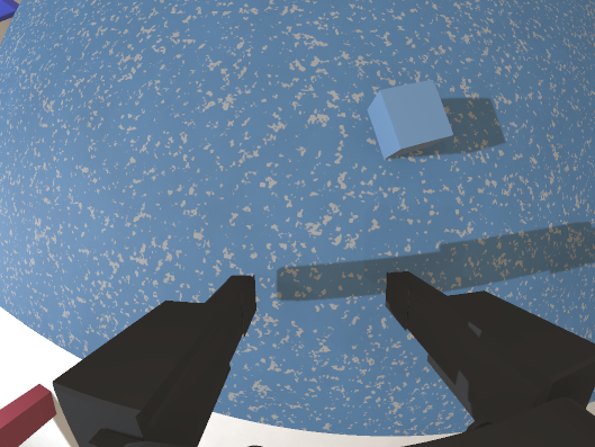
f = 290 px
3D distance between the surface at x=64, y=94 and the cube located at x=408, y=118 (centimeters): 25.5
the surface at x=560, y=170 depth (from camera) (centimeters): 16.4
camera range to the cube located at x=408, y=118 (centimeters): 13.5
estimated depth of the surface at x=259, y=340 (centimeters): 17.6
the surface at x=144, y=44 camera depth (centimeters): 16.7
the surface at x=64, y=94 z-depth (centimeters): 17.1
measured depth of the surface at x=197, y=45 (centimeters): 16.7
